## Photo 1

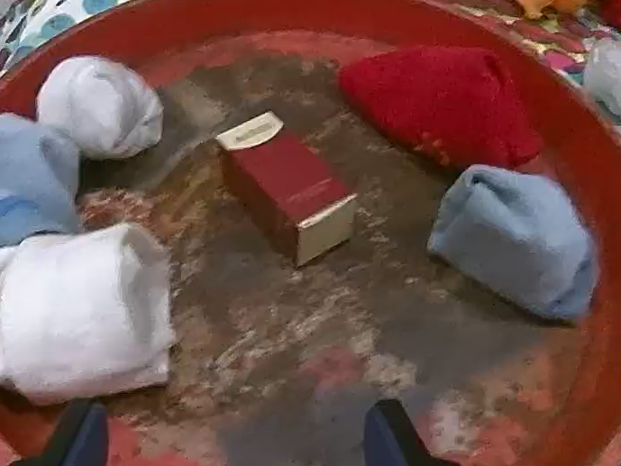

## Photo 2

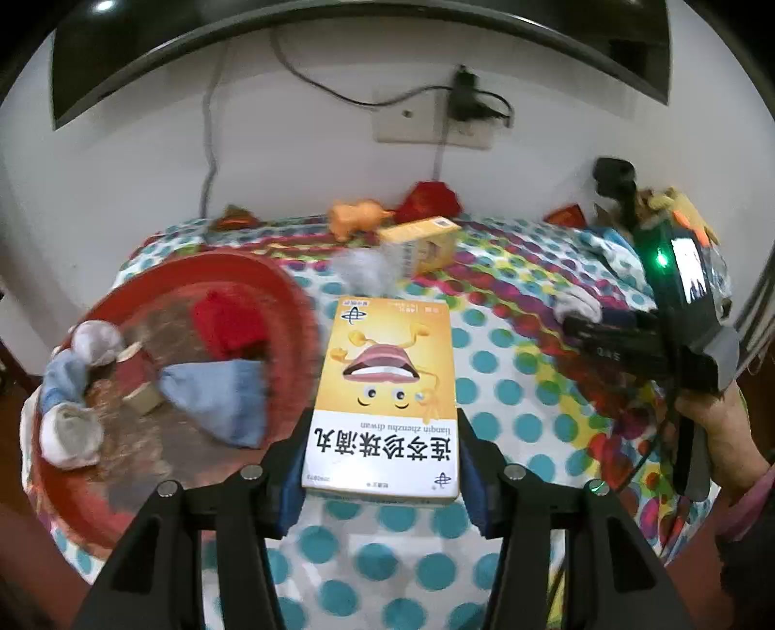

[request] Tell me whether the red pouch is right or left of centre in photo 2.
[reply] Left.
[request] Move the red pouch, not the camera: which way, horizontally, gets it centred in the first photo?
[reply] Left.
